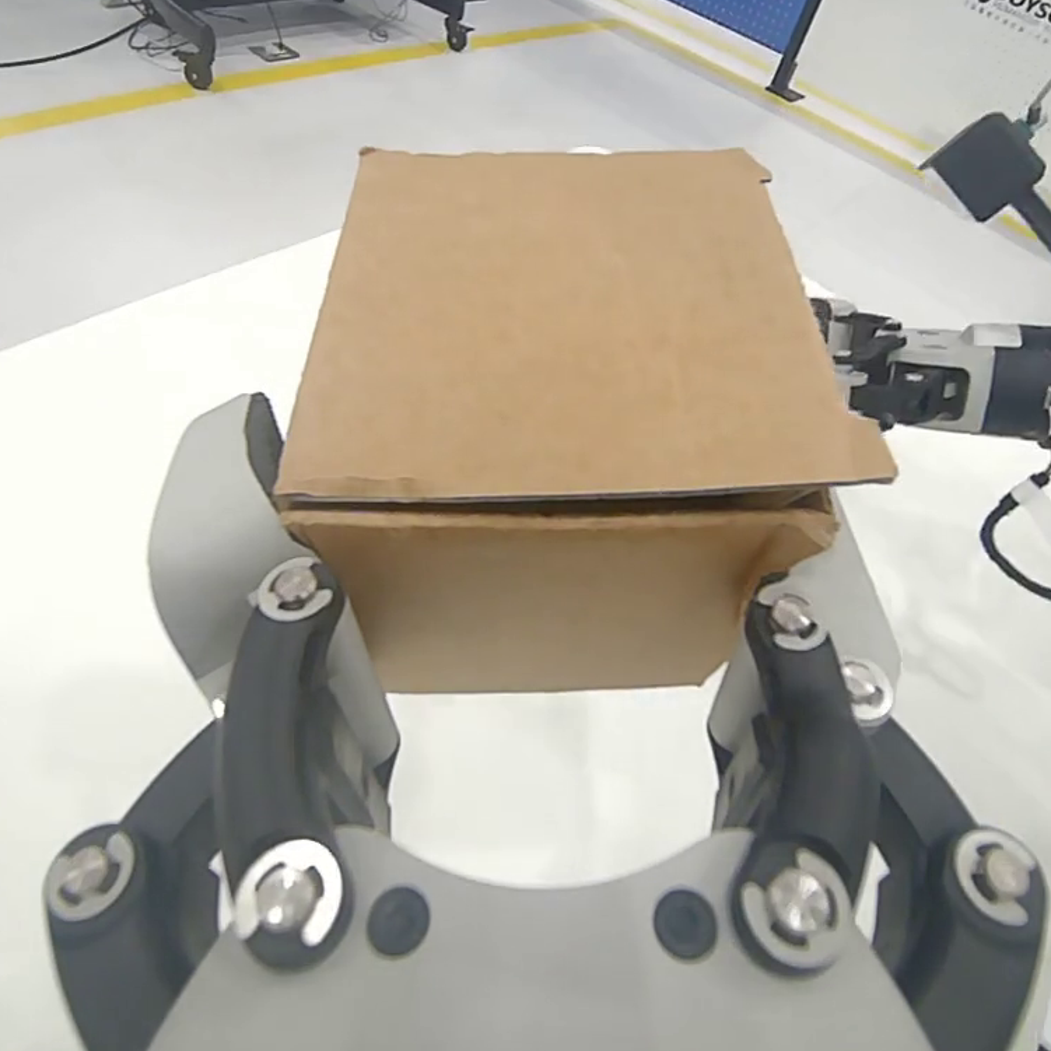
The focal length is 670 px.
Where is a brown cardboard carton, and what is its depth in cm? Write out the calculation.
Position in the image: (561, 357)
Edge pixels: (290, 422), (869, 420)
Size in pixels = sqrt((869 - 290)^2 + (422 - 420)^2) = 579 px
True size: about 8.4 cm
Distance from the camera = focal length * true size / size in pixels = 670 * 8.4 / 579 = 9.7 cm
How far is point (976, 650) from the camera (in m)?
0.40
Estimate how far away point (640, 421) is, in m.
0.10
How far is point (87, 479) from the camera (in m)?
0.32
